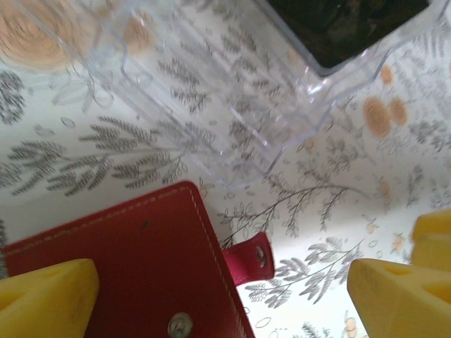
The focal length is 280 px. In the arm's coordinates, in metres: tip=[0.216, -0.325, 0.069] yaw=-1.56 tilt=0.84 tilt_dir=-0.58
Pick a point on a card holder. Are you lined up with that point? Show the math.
Card holder: at (130, 267)
Going straight down, the gripper lands at: (200, 262)
Offset right in the picture ≈ -0.027 m
Offset up in the picture ≈ -0.001 m
Picture right, in the arm's axes = (cos(yaw), sin(yaw)) = (cos(-1.56), sin(-1.56)) = (0.011, -1.000)
Picture up, in the arm's axes = (-sin(yaw), cos(yaw)) = (1.000, 0.011)
Move = offset right × picture right + offset up × picture up = -0.027 × (0.011, -1.000) + (-0.001) × (1.000, 0.011) = (-0.001, 0.027) m
New position = tip + move = (0.216, -0.325) + (-0.001, 0.027) = (0.215, -0.298) m
Length of the move = √((-0.001)² + 0.027²) = 0.027 m
Lined up (within 0.02 m)? 0.027 ≥ 0.02, so no
